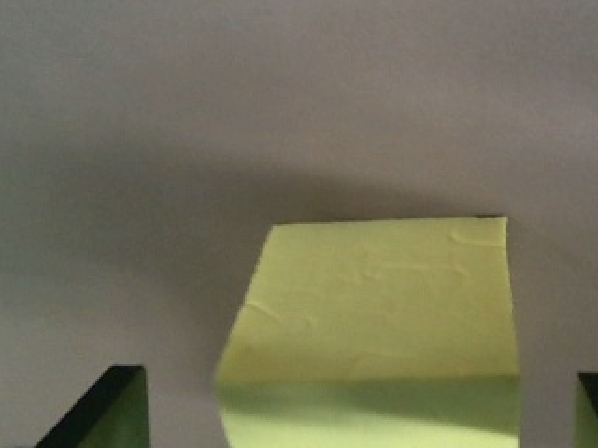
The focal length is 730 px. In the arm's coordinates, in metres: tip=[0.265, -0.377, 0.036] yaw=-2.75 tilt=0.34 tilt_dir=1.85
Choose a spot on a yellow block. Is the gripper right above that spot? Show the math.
Yellow block: at (367, 379)
Going straight down, the gripper lands at: (362, 408)
Gap right in the image ≈ 0.004 m
Gap up in the image ≈ 0.022 m
Image right, in the arm's axes = (cos(yaw), sin(yaw)) = (cos(-2.75), sin(-2.75)) = (-0.924, -0.382)
Image up, in the arm's axes = (-sin(yaw), cos(yaw)) = (0.382, -0.924)
Move = gap right × image right + gap up × image up = 0.004 × (-0.924, -0.382) + 0.022 × (0.382, -0.924) = (0.005, -0.022) m
Goal = tip + move = (0.265, -0.377) + (0.005, -0.022) = (0.270, -0.399) m
Distance to move = √(0.005² + (-0.022)²) = 0.023 m
Lined up (within 0.02 m)? 0.023 ≥ 0.02, so no
